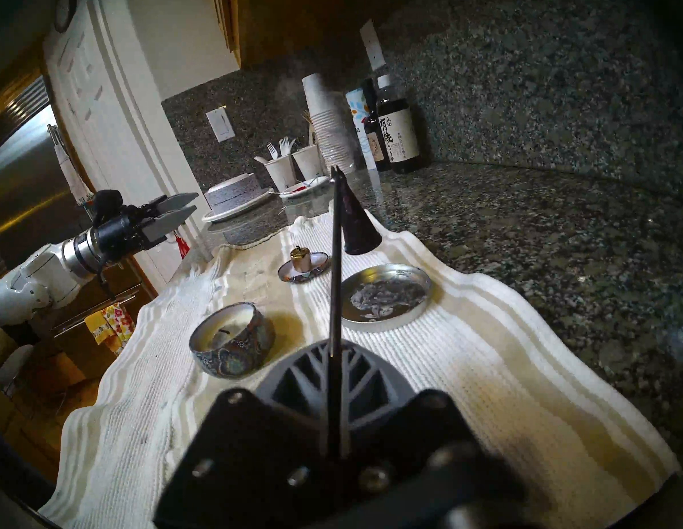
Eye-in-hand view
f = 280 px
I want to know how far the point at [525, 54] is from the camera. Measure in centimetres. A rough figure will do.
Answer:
31 centimetres.
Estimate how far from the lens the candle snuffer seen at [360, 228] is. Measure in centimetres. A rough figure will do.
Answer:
About 19 centimetres from the camera.
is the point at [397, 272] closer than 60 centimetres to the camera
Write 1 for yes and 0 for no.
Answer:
1
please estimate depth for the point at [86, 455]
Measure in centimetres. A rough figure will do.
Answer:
It's 16 centimetres away.
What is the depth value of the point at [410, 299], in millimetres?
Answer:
Looks like 217 millimetres.
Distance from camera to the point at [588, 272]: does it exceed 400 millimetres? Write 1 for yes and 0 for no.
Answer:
0
